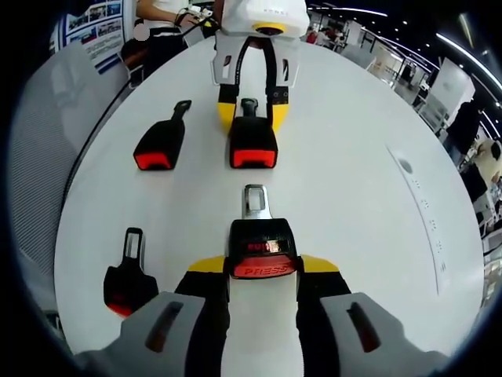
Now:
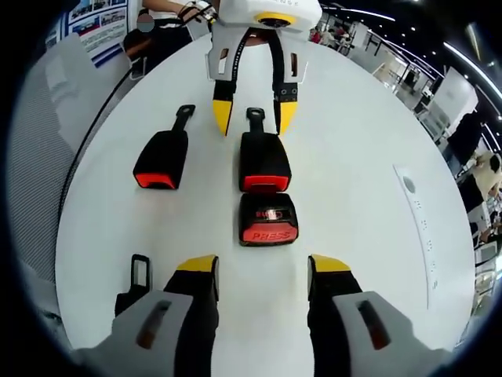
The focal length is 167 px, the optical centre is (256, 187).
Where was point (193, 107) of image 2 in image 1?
[189, 102]
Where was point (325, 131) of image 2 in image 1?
[317, 118]
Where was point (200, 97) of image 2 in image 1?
[196, 94]
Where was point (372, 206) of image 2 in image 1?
[367, 185]
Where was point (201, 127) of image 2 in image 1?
[198, 119]
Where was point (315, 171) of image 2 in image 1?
[306, 152]
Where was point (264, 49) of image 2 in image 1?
[259, 50]
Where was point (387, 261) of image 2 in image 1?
[387, 240]
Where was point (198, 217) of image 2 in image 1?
[192, 194]
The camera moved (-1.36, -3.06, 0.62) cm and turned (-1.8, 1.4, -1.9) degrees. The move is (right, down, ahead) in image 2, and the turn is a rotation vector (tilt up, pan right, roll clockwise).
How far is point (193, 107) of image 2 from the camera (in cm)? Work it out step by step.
Same point in image 1: (189, 102)
Lens distortion: too large to triangulate
Estimated depth: about 23.5 cm
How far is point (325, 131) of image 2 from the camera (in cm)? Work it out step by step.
Same point in image 1: (317, 118)
Lens distortion: too large to triangulate
Estimated depth: about 25.6 cm
